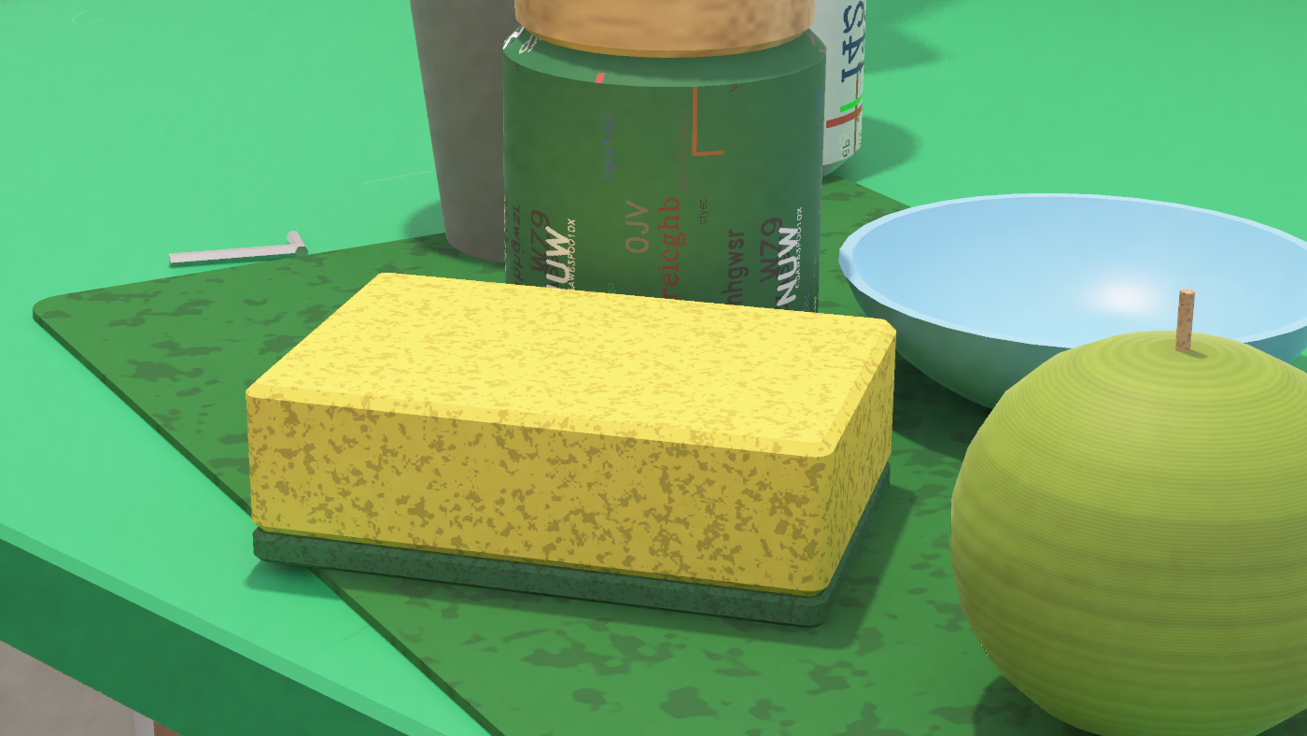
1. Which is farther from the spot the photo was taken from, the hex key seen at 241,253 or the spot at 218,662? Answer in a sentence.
For the hex key seen at 241,253 versus the spot at 218,662, the deeper object is the hex key seen at 241,253.
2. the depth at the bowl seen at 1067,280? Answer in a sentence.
In this image, the depth of the bowl seen at 1067,280 is roughly 0.645m.
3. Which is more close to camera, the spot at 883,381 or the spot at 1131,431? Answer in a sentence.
Comparing the spot at 883,381 with the spot at 1131,431, the nearer to the camera is the spot at 1131,431.
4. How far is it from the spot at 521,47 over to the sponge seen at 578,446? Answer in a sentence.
Between the spot at 521,47 and the sponge seen at 578,446, the distance is 0.117m.
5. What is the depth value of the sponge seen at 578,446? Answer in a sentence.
The sponge seen at 578,446 has a depth from the camera of 0.489m.
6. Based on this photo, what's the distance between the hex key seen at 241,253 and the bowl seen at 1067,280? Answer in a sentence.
The real-world distance between the hex key seen at 241,253 and the bowl seen at 1067,280 is approximately 0.216m.
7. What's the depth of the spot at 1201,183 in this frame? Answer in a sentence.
The camera sees the spot at 1201,183 at a depth of 0.775m.
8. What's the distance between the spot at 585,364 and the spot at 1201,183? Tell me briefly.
Straight-line distance, the spot at 585,364 to the spot at 1201,183: 0.317m.
